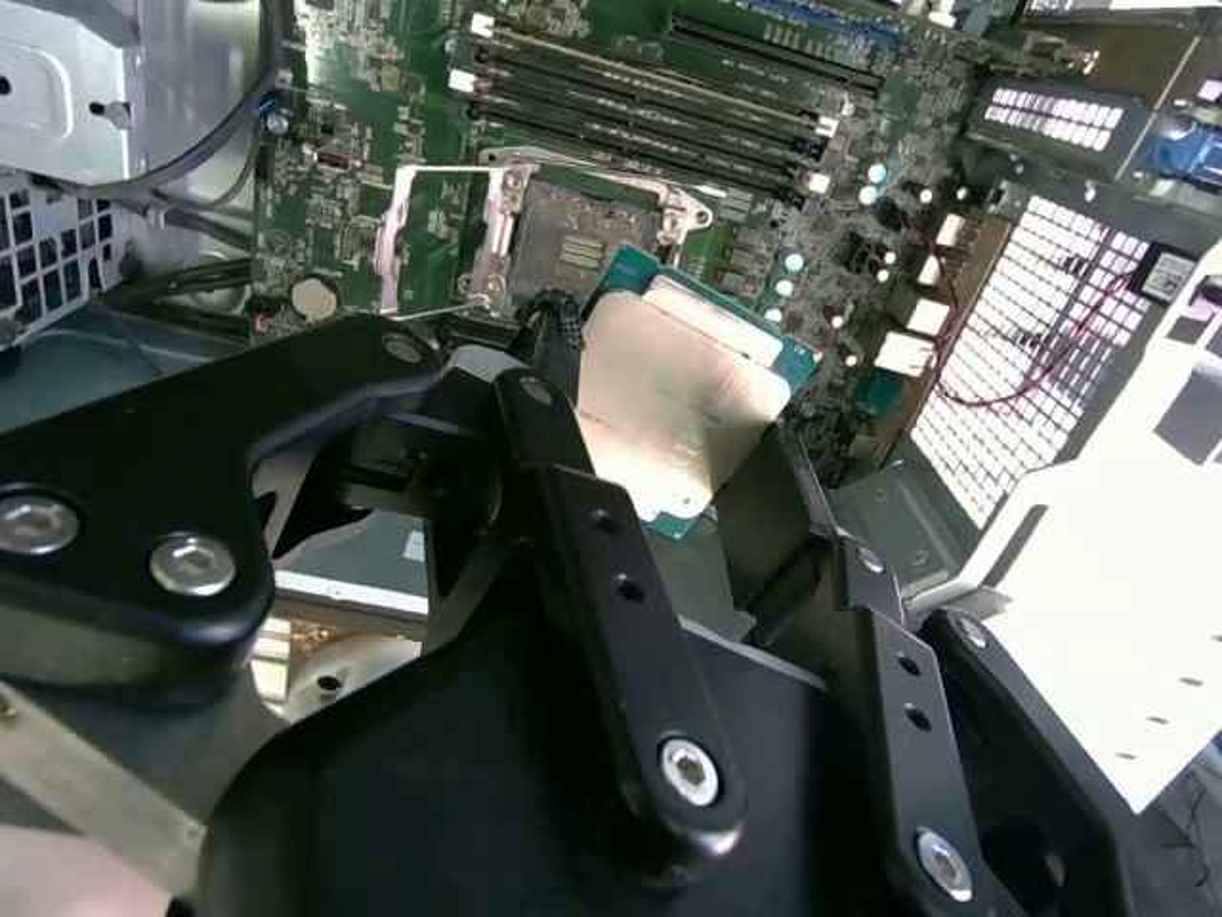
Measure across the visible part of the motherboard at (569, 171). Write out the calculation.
True span ≈ 28.1 cm
Endpoints: (282, 102), (924, 257)
Apparent span = √((924 − 282)² + (257 − 102)²) = 660 px
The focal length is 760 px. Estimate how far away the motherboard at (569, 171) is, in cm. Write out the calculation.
Depth = focal length × true span / apparent span = 760 × 28.1 / 660 = 32.4 cm
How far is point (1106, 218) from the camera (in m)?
0.250
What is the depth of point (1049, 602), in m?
0.476
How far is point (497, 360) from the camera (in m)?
0.129
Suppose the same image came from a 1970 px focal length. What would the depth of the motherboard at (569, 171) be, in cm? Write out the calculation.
Depth = focal length × true span / apparent span = 1970 × 28.1 / 660 = 83.9 cm
